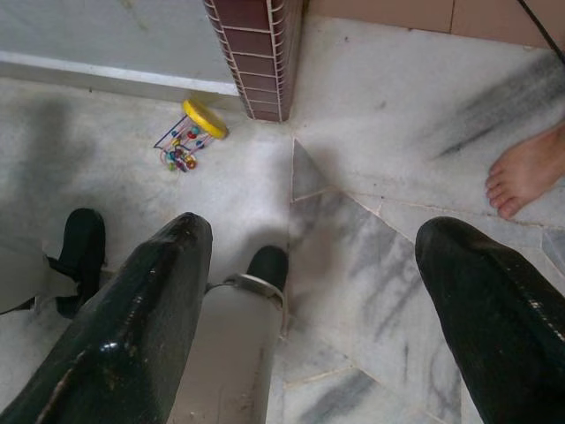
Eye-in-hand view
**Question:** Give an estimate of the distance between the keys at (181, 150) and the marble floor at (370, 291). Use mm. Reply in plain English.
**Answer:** The direct distance between the keys at (181, 150) and the marble floor at (370, 291) works out to 433 millimeters.

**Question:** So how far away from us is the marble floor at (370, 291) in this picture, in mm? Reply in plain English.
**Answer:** In camera coordinates, the marble floor at (370, 291) has a depth of 652 millimeters.

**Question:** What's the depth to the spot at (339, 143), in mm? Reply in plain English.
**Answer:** From where the picture was taken, the spot at (339, 143) is about 664 millimeters away.

